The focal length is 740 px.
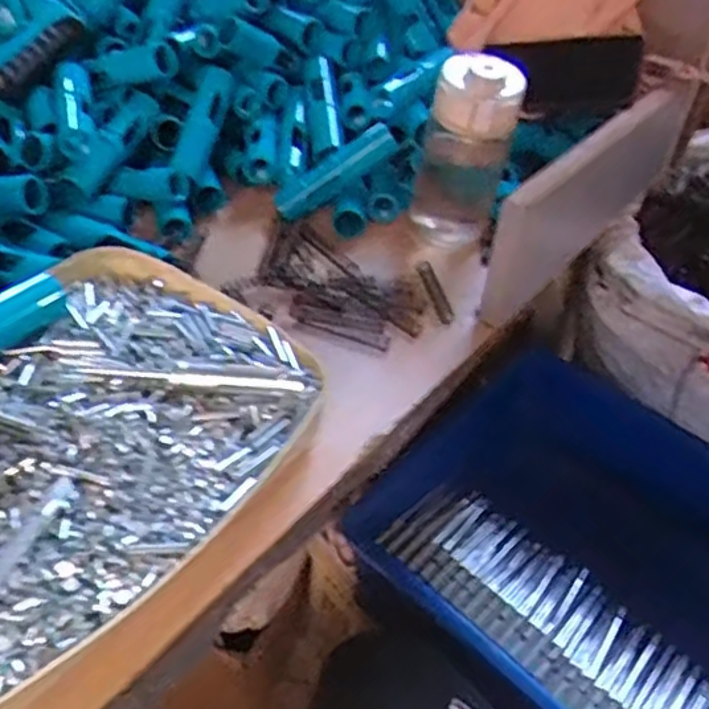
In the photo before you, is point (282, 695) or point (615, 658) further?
point (282, 695)

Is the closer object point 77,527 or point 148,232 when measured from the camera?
point 77,527

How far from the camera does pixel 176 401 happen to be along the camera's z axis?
425mm

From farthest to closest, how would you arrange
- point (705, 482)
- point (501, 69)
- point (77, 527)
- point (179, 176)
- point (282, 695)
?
point (282, 695), point (705, 482), point (179, 176), point (501, 69), point (77, 527)

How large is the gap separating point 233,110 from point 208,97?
0.042 meters

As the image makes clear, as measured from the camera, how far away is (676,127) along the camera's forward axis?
2.540ft

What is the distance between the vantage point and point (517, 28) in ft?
2.482

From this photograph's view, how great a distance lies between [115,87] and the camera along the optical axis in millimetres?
673

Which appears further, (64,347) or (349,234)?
(349,234)

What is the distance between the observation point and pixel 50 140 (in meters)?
0.603

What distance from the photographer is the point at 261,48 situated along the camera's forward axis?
705 mm

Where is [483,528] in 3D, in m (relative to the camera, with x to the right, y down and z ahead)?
(0.130, 0.176, 0.744)

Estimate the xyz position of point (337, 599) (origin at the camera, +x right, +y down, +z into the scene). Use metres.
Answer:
(-0.018, 0.273, 0.821)

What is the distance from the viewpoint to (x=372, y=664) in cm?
57.9

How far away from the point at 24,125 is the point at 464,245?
406 millimetres

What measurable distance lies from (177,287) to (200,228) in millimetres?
164

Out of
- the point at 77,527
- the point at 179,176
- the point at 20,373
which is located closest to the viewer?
the point at 77,527

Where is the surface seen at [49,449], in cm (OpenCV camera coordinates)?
(-15.8, 4.9, 38.1)

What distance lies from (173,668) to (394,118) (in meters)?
0.502

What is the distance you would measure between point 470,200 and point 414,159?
7.4 cm

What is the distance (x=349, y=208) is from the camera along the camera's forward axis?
65.0 cm

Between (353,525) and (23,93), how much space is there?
0.481 m

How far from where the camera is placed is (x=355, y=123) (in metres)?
0.721
